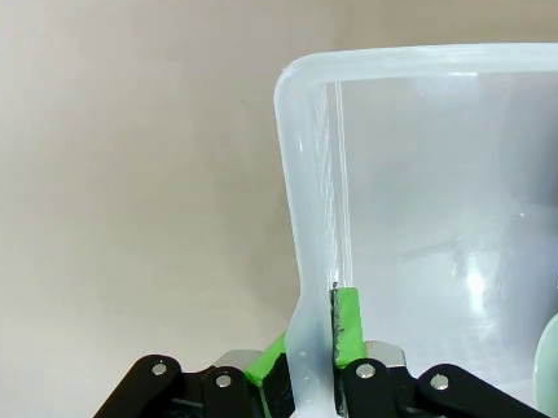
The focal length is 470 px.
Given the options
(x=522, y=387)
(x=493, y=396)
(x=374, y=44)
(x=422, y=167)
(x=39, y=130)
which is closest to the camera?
(x=493, y=396)

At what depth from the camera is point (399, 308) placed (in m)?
0.226

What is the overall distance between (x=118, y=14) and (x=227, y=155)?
0.080 meters

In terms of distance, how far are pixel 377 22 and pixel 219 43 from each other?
0.065m

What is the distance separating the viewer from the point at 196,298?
0.249 metres

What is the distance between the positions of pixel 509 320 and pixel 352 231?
0.100 meters

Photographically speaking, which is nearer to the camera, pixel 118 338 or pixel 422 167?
pixel 422 167

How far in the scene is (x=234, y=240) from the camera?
0.745 ft

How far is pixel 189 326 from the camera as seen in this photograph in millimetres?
260

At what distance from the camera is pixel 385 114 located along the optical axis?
0.612 ft

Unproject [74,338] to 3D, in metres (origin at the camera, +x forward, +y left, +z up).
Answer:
(0.285, 0.137, -0.087)

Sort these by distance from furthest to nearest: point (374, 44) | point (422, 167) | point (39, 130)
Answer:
point (39, 130) → point (422, 167) → point (374, 44)

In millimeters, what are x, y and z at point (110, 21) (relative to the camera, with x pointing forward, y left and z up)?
(188, 76, 82)

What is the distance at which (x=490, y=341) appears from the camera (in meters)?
0.228

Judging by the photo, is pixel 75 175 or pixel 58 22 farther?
pixel 75 175

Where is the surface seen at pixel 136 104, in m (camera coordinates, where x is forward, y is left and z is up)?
(0.204, 0.065, 0.047)

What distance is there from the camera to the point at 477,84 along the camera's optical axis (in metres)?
0.170

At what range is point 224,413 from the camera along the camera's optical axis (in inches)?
3.91

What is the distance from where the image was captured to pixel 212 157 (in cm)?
20.9

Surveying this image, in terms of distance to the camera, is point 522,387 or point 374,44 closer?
point 374,44

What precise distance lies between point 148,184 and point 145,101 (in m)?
0.041

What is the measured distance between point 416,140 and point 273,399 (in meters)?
0.123

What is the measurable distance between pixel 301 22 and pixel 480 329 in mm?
176
